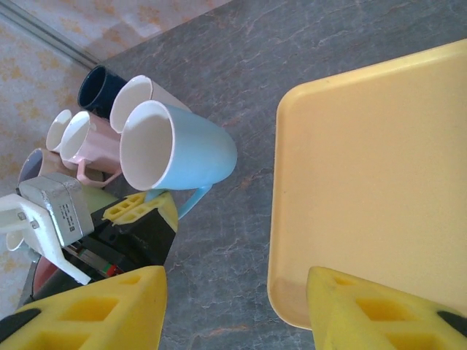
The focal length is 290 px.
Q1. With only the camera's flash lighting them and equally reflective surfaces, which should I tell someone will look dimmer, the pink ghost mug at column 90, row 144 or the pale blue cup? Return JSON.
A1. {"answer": "the pink ghost mug"}

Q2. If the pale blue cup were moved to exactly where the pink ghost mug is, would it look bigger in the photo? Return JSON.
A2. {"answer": "no"}

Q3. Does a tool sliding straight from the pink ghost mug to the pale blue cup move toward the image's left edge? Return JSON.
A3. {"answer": "no"}

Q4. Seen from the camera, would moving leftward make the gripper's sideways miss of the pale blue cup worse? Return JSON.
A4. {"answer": "no"}

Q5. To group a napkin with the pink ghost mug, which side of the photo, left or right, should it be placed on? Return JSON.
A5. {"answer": "left"}

